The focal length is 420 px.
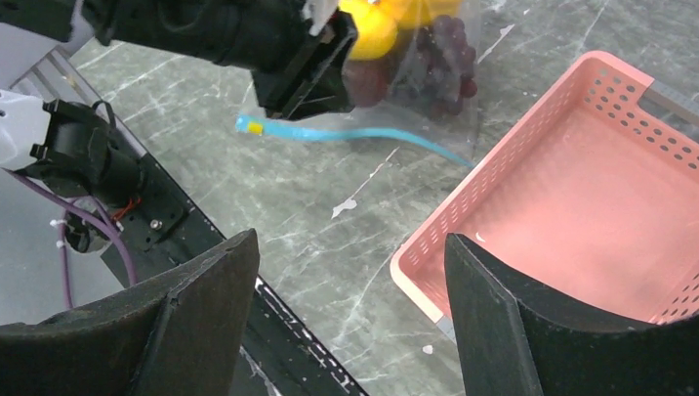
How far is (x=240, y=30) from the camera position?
26.8 centimetres

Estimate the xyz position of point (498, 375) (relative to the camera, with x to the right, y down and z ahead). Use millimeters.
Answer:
(31, 37, 88)

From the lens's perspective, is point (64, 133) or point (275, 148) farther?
point (275, 148)

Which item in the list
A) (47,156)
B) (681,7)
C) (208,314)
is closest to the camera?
(208,314)

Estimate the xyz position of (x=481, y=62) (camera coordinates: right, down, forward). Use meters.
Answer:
(0.161, -0.166, 0.506)

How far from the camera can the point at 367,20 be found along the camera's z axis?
1.373ft

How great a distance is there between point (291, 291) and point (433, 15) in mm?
337

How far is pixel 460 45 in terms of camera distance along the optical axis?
458mm

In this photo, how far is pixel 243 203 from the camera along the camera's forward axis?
520mm

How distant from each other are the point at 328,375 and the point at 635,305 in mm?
306

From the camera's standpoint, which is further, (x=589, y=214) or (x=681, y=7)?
(x=681, y=7)

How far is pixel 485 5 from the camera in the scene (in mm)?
529

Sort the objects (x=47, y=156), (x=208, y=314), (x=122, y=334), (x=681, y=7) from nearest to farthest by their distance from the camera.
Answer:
(x=122, y=334), (x=208, y=314), (x=47, y=156), (x=681, y=7)

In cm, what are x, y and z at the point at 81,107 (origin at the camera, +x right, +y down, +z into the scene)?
(-27.9, -9.5, 44.7)

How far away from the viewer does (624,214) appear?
16.33 inches

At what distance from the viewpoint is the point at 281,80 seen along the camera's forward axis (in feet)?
0.99

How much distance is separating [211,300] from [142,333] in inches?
1.24

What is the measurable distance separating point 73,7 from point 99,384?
0.22m

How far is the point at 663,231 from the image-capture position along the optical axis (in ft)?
1.32

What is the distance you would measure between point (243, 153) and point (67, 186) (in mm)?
189

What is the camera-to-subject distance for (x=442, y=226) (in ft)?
1.36

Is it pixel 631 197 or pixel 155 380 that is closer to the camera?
pixel 155 380

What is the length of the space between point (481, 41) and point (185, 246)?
441 millimetres
